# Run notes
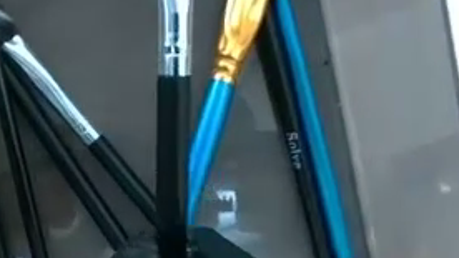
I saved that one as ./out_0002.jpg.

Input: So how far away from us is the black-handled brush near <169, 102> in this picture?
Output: 4.0 inches.
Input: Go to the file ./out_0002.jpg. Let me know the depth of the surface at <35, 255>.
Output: 6.6 inches.
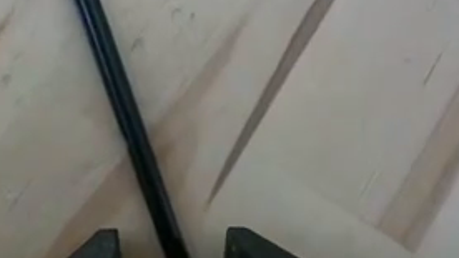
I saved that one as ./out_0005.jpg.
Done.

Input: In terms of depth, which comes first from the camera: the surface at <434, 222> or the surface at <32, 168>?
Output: The surface at <32, 168>.
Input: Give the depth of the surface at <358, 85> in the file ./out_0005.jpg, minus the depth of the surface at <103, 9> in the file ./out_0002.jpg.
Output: -2.1 inches.
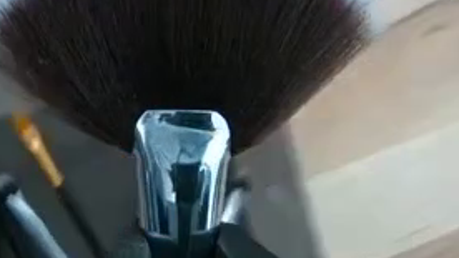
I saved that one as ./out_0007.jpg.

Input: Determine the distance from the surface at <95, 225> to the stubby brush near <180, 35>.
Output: 6.0 inches.
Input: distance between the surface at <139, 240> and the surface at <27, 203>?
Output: 5.6 inches.
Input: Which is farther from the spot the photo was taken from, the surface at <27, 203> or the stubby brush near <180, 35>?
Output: The surface at <27, 203>.
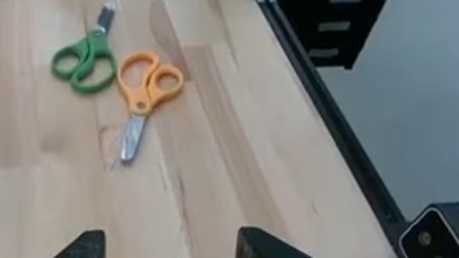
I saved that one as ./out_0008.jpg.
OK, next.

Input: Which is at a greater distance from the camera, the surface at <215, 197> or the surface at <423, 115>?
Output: The surface at <423, 115>.
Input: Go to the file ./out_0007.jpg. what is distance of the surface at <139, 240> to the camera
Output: 3.8 inches.
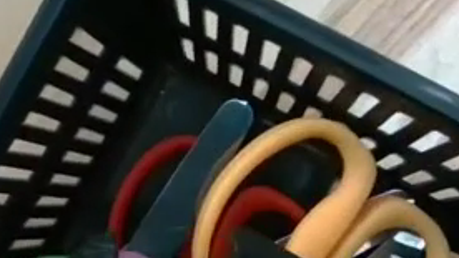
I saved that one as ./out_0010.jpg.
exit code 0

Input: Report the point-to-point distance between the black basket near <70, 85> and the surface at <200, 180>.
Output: 1.5 inches.
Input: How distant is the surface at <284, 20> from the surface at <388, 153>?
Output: 1.7 inches.
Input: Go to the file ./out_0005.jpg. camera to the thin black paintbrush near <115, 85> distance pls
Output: 3.9 inches.
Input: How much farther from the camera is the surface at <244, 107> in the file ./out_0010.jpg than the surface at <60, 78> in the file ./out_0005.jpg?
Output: 1.4 inches.
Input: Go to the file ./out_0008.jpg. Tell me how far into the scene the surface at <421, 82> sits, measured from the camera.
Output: 77.0 inches.
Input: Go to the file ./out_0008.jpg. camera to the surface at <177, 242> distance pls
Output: 13.9 inches.
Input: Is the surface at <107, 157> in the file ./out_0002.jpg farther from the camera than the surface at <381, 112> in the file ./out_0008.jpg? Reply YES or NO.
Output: NO.
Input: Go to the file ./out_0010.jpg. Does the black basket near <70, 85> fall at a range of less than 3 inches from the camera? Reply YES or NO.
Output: NO.
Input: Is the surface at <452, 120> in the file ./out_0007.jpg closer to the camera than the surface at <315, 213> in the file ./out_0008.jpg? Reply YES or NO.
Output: YES.
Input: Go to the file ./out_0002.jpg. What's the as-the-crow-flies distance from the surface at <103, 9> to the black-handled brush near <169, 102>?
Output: 3.1 inches.
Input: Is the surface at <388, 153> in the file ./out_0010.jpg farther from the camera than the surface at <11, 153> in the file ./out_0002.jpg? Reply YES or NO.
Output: NO.
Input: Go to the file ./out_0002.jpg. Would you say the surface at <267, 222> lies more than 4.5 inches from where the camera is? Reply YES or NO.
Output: YES.
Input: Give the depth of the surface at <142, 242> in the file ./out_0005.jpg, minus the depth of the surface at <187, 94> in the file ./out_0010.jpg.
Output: -2.0 inches.
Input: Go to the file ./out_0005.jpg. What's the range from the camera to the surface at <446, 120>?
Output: 4.6 inches.
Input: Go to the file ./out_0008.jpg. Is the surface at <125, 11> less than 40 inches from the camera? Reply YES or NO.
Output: YES.
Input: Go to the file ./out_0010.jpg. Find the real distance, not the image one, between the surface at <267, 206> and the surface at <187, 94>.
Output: 1.5 inches.
